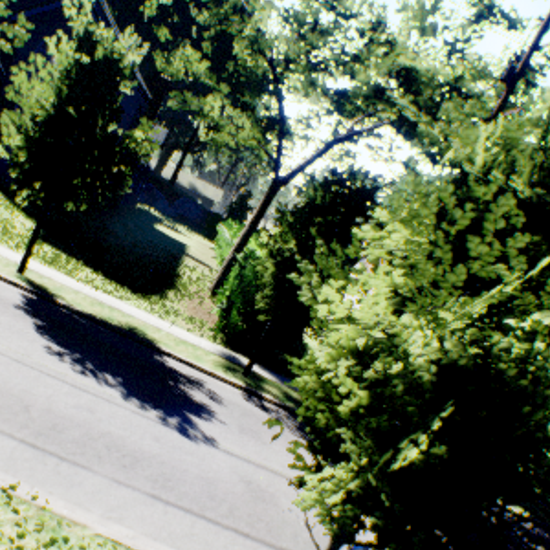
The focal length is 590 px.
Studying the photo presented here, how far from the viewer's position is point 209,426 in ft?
39.1

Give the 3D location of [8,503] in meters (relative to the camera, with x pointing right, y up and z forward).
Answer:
(-3.02, -2.60, 6.06)

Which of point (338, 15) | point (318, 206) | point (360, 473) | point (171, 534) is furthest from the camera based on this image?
point (338, 15)

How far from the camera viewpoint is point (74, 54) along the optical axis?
1419 centimetres

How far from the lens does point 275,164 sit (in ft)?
78.9

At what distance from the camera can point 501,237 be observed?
5161 millimetres

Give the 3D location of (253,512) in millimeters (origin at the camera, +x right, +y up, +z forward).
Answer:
(-356, -3831, 9230)

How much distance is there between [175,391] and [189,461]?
323 cm

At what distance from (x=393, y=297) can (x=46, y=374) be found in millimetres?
7142

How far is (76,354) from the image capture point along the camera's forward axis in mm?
12000

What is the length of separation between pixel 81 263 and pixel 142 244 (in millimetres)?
8399

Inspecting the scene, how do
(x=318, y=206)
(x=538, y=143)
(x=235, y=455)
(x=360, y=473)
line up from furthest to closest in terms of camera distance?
(x=318, y=206), (x=235, y=455), (x=538, y=143), (x=360, y=473)

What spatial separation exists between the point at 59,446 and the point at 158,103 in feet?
104

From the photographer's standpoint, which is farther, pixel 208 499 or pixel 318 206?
pixel 318 206

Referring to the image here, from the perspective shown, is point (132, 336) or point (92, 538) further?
point (132, 336)

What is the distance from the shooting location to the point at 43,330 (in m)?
12.4

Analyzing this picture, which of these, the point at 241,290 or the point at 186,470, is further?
the point at 241,290

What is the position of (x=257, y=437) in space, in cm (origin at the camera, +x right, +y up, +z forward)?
(-42, -357, 1270)

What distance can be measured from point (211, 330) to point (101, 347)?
7.81m

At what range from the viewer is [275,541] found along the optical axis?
8693 mm

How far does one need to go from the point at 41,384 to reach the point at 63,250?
12.6 meters

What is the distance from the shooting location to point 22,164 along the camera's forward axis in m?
15.0

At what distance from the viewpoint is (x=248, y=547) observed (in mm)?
8133
